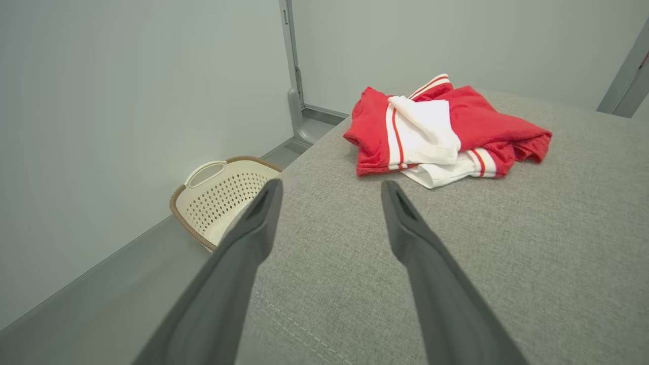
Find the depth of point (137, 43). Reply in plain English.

It's 43.2 centimetres away.

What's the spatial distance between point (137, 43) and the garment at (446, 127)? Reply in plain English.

Roughly 52.9 centimetres in a straight line.

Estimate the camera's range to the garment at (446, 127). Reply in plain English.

That's 26.4 centimetres.

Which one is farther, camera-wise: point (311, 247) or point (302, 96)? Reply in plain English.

I'd go with point (302, 96).

